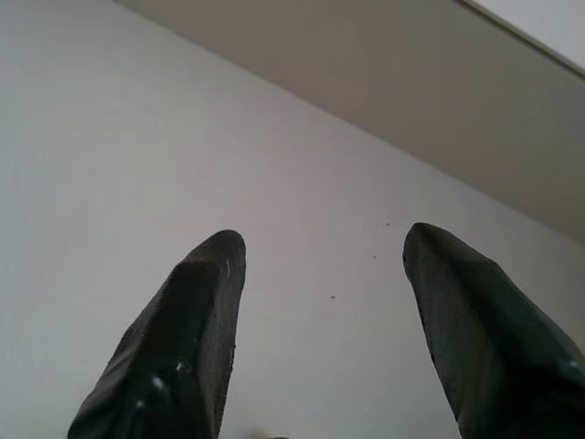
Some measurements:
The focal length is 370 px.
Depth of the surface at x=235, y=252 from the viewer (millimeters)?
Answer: Approximately 88 millimeters.
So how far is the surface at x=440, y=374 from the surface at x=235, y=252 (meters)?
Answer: Around 0.053 meters.
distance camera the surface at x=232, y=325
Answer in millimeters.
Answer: Maybe 83 millimeters.
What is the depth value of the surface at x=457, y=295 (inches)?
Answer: Its depth is about 2.8 inches.
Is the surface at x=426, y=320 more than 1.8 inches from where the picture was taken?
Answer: Yep.
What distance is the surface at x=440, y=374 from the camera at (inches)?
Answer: The depth is 3.1 inches.
